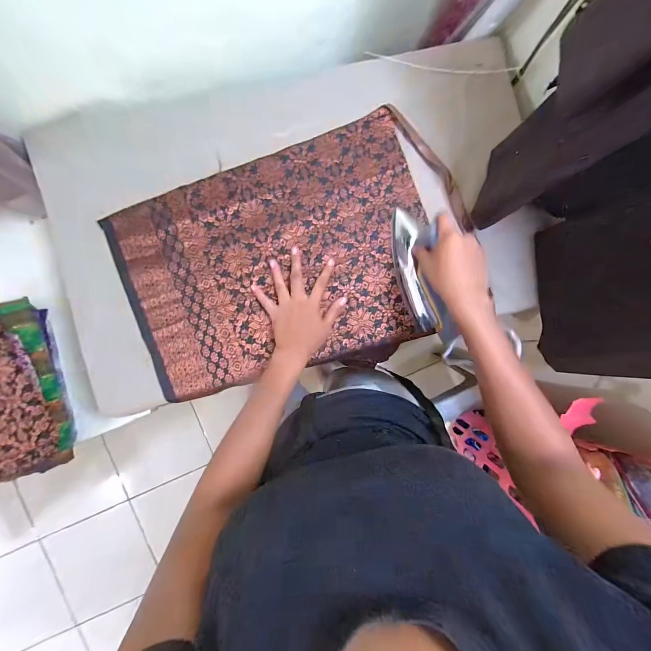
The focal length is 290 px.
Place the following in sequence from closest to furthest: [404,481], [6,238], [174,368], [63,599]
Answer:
[404,481], [174,368], [6,238], [63,599]

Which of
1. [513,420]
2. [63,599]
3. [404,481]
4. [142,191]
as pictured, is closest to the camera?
[404,481]

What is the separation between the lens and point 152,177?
23.98 inches

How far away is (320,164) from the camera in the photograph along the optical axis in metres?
0.480

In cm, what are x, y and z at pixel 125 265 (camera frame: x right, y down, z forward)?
(-31.9, -9.5, 46.2)

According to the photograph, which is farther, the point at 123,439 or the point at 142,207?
the point at 123,439

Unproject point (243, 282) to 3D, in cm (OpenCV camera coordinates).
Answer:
(-13.3, -7.0, 47.2)

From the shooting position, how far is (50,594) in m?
1.403

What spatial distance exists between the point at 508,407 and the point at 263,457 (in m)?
0.290

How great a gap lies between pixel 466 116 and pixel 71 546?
89.52 inches

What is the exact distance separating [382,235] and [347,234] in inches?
2.30

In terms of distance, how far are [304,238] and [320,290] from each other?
0.304ft

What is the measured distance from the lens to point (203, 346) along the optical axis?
0.466 metres

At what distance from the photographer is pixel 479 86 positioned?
0.477m

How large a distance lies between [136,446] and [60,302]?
4.337ft

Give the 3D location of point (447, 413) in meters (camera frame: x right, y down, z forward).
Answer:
(0.368, 0.267, 0.876)

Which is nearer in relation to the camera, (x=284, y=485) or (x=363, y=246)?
(x=284, y=485)

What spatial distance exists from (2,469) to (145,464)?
138.2 cm

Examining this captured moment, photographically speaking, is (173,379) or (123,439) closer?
(173,379)

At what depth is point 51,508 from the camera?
1372mm

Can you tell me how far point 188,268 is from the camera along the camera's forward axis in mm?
468

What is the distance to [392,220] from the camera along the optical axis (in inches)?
18.93

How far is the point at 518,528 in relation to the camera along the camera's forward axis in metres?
0.193
